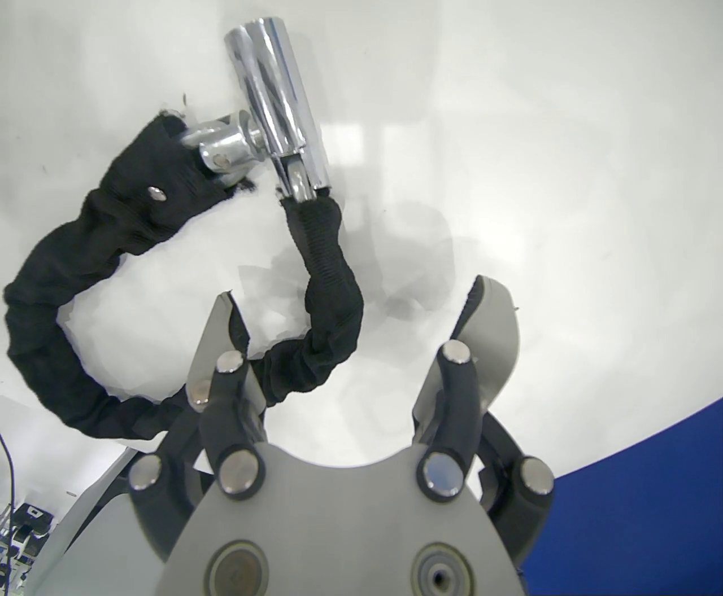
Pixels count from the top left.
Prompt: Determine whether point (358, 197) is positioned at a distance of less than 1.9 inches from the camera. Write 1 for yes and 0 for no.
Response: 0

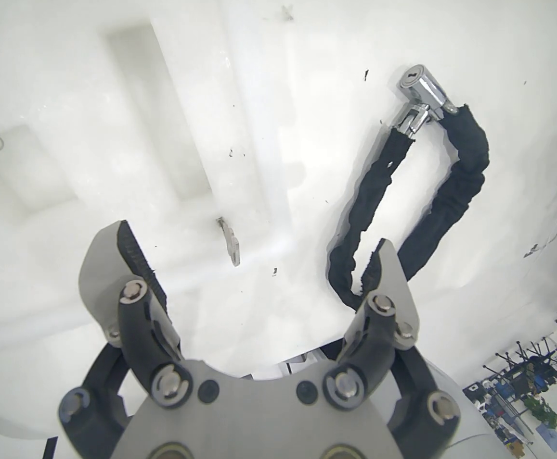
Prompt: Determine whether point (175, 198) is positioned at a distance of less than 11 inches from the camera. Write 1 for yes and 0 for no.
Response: 1

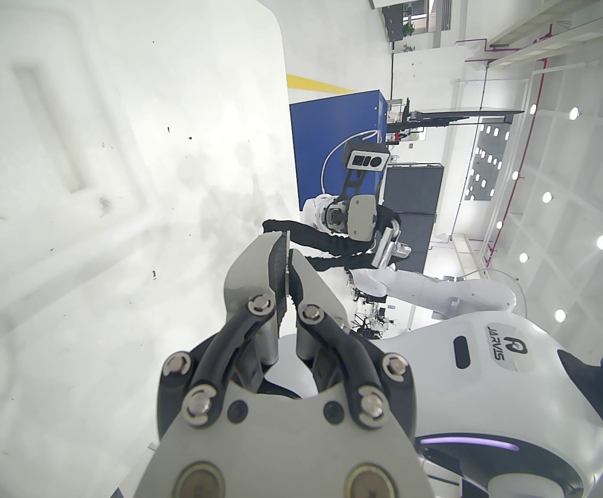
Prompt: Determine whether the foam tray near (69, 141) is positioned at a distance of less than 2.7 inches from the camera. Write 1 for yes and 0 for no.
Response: 0

